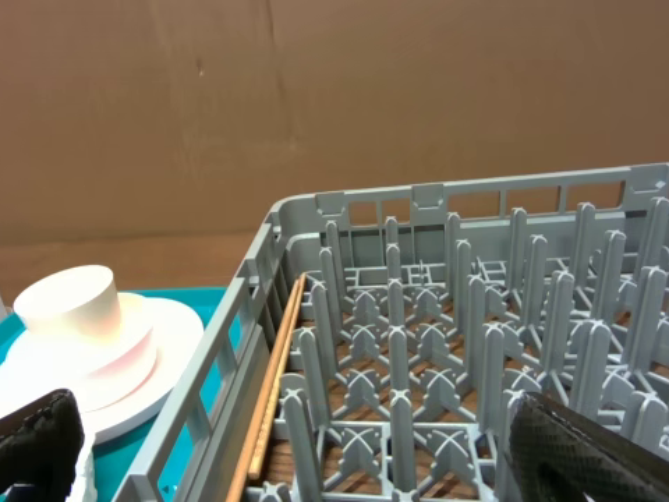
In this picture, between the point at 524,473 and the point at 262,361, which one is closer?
the point at 524,473

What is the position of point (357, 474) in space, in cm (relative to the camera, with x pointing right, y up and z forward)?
(1.4, -13.7, 27.8)

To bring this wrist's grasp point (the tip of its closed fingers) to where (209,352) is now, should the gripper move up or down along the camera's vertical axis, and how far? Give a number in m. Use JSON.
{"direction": "down", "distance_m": 0.022}

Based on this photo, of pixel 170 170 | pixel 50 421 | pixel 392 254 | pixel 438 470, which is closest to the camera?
pixel 50 421

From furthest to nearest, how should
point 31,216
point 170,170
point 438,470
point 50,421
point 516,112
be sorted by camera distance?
point 31,216
point 170,170
point 516,112
point 438,470
point 50,421

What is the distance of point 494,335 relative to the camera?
267 mm

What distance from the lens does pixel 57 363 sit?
330 mm

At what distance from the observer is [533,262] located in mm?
357

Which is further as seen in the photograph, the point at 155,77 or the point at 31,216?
the point at 31,216

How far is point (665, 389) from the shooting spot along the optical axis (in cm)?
30.6

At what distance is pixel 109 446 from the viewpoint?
31.6 cm

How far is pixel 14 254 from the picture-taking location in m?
0.69

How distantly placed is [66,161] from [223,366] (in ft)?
1.74

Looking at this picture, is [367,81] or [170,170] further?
[170,170]

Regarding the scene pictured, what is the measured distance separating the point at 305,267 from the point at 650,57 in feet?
1.40

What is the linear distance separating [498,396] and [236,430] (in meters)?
0.16

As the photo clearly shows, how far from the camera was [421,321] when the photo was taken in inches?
16.23

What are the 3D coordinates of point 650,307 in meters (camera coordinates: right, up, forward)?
(0.202, -0.036, 0.308)

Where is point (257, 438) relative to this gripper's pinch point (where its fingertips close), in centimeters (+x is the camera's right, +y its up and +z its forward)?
(-4.1, -8.5, 19.0)

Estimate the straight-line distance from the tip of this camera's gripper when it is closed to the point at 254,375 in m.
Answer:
0.24

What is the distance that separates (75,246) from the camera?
2.239ft

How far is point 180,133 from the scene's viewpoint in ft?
1.96

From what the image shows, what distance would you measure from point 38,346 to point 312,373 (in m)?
0.22

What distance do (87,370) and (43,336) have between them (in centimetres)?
4.5

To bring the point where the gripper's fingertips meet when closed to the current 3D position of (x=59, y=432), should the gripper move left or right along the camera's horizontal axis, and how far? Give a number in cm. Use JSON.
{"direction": "left", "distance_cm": 4.5}

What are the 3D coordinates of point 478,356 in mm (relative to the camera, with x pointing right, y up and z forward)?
(101, -74, 329)

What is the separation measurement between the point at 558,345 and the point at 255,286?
0.22 metres
